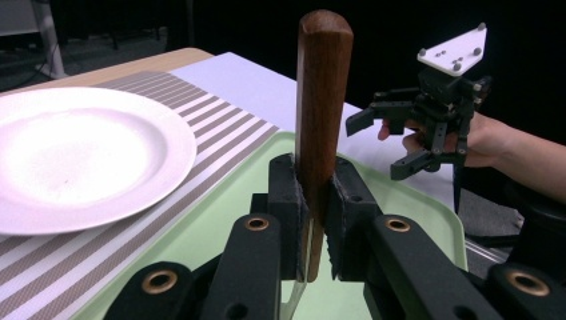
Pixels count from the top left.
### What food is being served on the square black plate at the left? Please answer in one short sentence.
The plate at the left is round and white rather than square and black, and it appears to be empty.

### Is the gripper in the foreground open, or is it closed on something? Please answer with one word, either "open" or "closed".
Closed

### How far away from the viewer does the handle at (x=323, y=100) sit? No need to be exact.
8 cm.

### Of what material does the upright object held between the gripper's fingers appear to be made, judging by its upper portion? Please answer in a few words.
Dark brown wood

